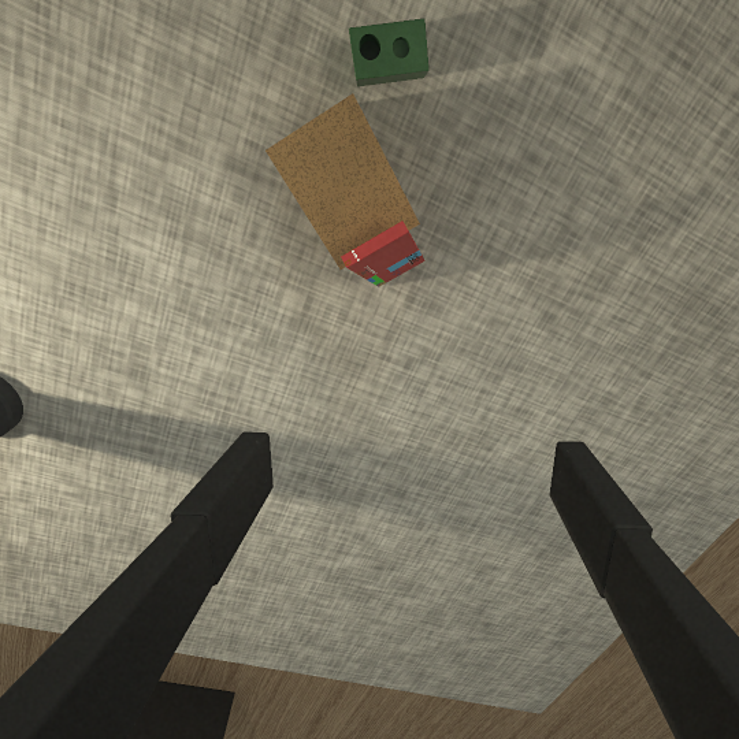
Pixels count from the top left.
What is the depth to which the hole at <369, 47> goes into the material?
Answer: ~1 inch
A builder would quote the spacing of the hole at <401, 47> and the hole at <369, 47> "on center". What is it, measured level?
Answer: ~1 inch
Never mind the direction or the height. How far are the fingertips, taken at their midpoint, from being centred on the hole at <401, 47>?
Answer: ~6 inches
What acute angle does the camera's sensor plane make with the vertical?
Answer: ~63 degrees
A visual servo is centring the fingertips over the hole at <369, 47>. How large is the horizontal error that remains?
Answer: ~6 inches
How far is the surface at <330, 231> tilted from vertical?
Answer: ~90 degrees
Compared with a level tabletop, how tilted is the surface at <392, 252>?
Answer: ~63 degrees
